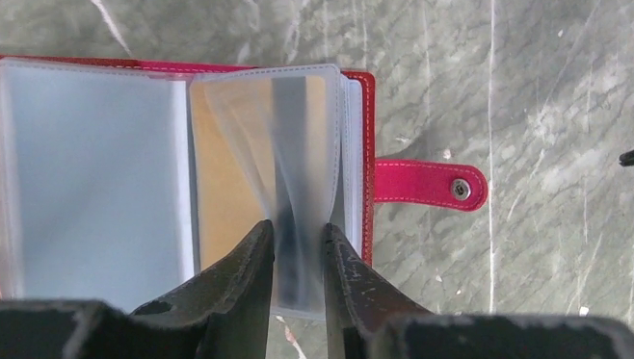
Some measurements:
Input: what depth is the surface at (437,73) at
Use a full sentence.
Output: Looking through the camera, the surface at (437,73) is about 8.2 inches away.
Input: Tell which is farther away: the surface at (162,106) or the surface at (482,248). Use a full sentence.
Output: Between the surface at (162,106) and the surface at (482,248), the object deeper in the scene is the surface at (482,248).
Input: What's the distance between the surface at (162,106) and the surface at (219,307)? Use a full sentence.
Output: Measured point to point, the surface at (162,106) and the surface at (219,307) are 4.1 inches apart.
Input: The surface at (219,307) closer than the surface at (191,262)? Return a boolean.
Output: true
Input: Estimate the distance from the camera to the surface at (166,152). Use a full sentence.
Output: The surface at (166,152) sits 6.3 inches from the camera.
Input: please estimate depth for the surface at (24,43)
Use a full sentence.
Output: Looking through the camera, the surface at (24,43) is about 5.8 inches away.
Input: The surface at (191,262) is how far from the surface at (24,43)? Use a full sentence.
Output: The 3D distance between the surface at (24,43) and the surface at (191,262) comes to 4.0 inches.
